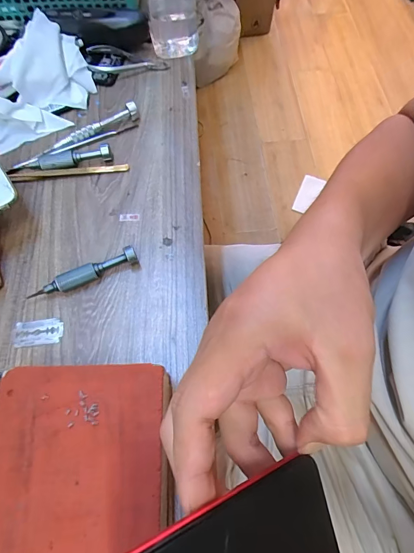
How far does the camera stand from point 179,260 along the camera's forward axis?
1.046 ft

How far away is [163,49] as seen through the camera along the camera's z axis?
43.7cm

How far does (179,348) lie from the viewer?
0.29 meters

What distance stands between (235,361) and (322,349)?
0.134 feet

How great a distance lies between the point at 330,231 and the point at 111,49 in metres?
0.40

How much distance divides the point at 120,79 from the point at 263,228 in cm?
84.0

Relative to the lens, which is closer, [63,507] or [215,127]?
[63,507]

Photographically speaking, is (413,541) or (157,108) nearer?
(413,541)

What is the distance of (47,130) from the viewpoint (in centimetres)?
38.9

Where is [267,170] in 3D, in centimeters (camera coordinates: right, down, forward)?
(23.1, -40.6, 131.5)

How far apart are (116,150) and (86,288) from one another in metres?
0.16

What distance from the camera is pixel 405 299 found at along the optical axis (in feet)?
0.90

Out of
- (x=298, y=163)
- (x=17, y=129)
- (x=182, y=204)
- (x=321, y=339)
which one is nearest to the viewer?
(x=321, y=339)

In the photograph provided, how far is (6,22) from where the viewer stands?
1.511 ft

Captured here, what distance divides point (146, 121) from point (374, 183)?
0.846 feet

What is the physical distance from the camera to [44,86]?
15.38 inches

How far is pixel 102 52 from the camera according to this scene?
43.4cm

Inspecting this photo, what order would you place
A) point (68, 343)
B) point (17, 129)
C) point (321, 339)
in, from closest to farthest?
point (321, 339) → point (68, 343) → point (17, 129)

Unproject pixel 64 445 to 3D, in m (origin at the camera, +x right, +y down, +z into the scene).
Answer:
(-0.092, 0.109, 0.218)

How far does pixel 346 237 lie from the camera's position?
194mm

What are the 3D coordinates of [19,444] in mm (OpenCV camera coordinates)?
(-121, 108, 219)

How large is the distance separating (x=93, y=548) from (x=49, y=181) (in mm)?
319

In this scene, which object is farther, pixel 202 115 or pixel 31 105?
pixel 202 115
